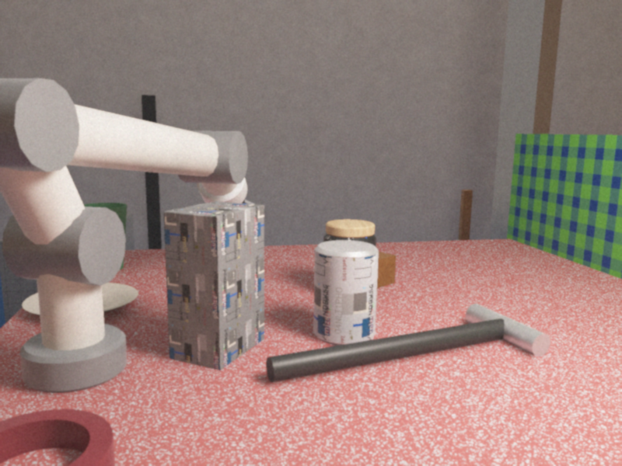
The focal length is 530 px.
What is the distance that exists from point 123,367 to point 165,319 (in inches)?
6.06

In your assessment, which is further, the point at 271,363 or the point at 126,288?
the point at 126,288

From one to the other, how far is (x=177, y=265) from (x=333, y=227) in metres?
0.273

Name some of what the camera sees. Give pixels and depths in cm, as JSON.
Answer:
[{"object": "box", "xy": [214, 281], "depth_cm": 52.0}, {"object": "hammer", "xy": [410, 346], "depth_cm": 56.1}, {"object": "can", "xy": [345, 291], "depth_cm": 58.6}]

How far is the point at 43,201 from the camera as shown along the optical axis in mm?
445

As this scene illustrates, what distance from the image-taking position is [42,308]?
0.494 meters

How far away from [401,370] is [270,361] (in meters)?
0.138

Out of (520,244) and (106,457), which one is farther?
(520,244)

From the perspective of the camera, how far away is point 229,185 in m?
0.775

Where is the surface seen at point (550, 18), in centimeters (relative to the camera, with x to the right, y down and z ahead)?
(70.4, -63.1, 154.3)

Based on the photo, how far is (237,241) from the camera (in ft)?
1.782

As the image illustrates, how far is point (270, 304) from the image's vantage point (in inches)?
29.20

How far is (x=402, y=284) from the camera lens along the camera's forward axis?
849mm

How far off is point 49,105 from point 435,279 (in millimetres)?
650

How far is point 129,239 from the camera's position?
7.736 feet

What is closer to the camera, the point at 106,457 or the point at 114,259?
the point at 106,457

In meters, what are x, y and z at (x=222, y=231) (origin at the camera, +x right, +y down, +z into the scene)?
(-0.087, -0.001, 0.517)

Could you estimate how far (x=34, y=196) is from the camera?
44.0 cm
